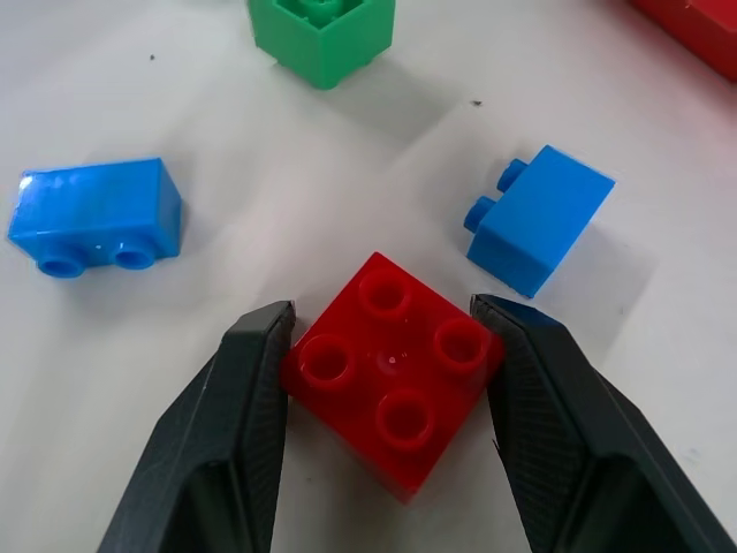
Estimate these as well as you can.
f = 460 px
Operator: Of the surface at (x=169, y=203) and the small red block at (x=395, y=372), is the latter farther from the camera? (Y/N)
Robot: N
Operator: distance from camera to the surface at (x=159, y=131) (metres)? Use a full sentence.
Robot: Measured from the camera, the surface at (x=159, y=131) is 0.143 m away.
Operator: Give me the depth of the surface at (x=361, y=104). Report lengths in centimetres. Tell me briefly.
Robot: The depth of the surface at (x=361, y=104) is 14.9 cm.
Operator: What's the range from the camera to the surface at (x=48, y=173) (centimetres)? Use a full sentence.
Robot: The camera is separated from the surface at (x=48, y=173) by 10.7 cm.
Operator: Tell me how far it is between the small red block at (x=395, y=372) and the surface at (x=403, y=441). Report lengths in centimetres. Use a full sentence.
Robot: The distance separating the small red block at (x=395, y=372) and the surface at (x=403, y=441) is roughly 1.2 cm.
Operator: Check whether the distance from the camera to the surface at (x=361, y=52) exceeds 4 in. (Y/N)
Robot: Y
